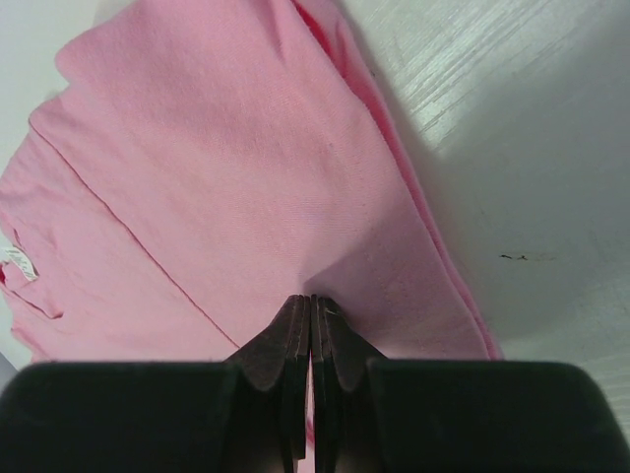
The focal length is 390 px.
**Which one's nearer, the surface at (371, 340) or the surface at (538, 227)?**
surface at (538, 227)

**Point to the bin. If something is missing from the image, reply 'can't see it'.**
can't see it

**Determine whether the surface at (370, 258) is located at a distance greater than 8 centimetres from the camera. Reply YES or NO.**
YES

